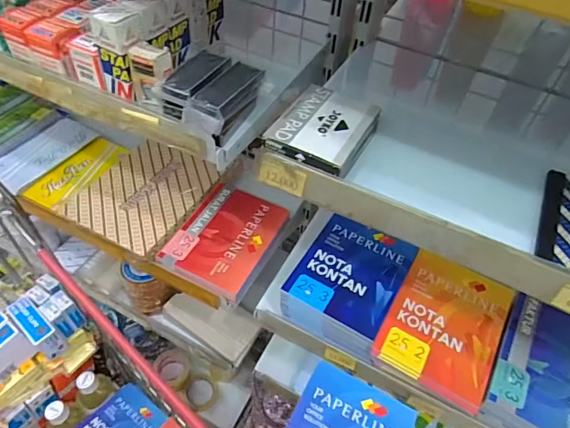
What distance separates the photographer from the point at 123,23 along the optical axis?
16.43 inches

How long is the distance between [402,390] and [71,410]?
1.893 ft

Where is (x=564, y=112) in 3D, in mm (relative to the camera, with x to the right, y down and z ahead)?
(536, -195, 806)

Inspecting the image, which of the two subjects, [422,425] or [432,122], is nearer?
[432,122]

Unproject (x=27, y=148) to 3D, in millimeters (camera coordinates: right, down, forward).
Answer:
(-546, -138, 894)

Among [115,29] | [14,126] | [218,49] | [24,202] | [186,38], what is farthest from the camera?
[14,126]

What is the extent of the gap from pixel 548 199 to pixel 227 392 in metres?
1.060

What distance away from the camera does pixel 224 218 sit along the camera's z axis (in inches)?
31.43

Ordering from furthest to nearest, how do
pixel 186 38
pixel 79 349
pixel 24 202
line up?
1. pixel 24 202
2. pixel 79 349
3. pixel 186 38

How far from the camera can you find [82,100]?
501 millimetres

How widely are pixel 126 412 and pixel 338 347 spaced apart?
1.309 feet

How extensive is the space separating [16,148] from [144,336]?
0.629 metres

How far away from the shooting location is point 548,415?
56.5 cm

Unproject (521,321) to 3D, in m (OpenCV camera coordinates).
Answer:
(0.364, 0.165, 0.649)

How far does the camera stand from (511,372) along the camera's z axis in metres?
0.596

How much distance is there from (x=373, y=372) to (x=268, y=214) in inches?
13.16

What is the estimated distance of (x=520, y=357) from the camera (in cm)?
61.1

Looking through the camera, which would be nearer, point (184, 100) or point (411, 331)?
point (184, 100)

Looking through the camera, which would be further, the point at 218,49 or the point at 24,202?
the point at 24,202

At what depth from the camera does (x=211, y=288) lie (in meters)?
0.713

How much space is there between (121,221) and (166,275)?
0.449 feet

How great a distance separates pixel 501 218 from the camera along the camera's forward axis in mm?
437

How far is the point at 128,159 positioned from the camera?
88.9cm
